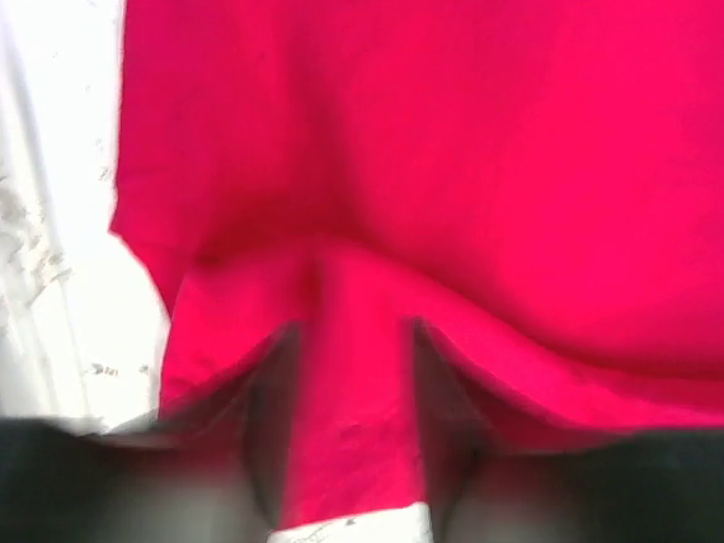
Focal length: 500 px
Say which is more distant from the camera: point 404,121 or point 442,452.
point 404,121
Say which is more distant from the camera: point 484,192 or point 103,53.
point 484,192
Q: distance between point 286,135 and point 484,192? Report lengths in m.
0.092
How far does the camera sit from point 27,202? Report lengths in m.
0.205
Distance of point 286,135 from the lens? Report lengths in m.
0.207
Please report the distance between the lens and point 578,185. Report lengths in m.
0.232
